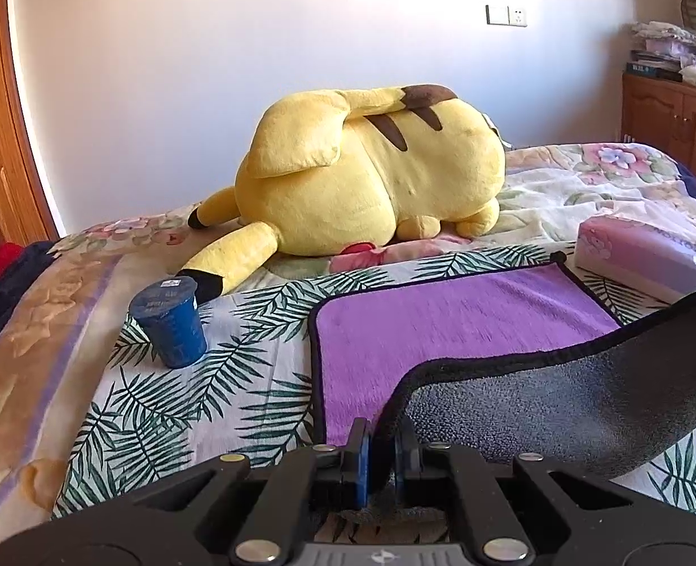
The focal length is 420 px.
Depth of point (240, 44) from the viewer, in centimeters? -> about 131.8 cm
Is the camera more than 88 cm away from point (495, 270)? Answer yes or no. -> no
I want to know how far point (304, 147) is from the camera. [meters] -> about 0.495 m
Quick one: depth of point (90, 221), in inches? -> about 61.2 in
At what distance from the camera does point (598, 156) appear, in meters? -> about 0.830 m
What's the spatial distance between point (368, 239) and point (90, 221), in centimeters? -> about 152.8 cm
